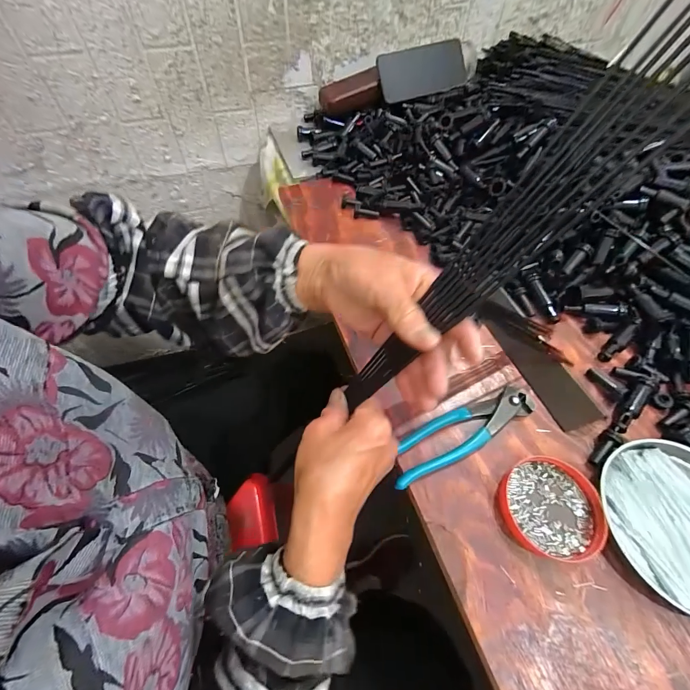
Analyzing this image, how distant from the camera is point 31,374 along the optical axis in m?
0.187

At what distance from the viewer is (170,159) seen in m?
0.673

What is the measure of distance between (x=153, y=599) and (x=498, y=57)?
3.321 ft

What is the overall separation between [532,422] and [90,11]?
819 mm

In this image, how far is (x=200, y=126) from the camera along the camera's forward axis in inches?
25.64

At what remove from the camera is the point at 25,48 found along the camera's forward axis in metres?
0.492

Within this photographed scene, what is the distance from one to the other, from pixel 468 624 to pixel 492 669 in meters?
0.028

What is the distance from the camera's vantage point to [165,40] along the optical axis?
535mm

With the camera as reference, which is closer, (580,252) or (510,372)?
(510,372)

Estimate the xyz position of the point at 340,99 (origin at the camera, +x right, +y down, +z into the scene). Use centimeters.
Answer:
(-0.8, -45.1, 60.6)

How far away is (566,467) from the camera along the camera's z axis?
0.302 meters

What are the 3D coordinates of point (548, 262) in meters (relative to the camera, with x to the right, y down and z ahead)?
(0.265, -0.108, 0.430)

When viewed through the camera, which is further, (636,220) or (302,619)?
(636,220)

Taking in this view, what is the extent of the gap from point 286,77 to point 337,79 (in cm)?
10.0

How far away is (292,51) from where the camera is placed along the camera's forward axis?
1.988 feet

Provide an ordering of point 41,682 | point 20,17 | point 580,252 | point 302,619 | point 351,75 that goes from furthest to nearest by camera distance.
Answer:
point 351,75, point 20,17, point 580,252, point 302,619, point 41,682

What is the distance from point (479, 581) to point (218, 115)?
2.702 feet

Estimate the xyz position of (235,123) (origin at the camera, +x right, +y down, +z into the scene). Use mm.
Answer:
(-220, -446, 662)

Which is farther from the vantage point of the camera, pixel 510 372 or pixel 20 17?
pixel 20 17

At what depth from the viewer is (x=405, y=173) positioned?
0.533 m

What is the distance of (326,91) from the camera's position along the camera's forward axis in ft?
2.028

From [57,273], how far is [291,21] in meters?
0.635

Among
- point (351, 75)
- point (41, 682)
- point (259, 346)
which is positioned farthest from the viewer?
point (351, 75)
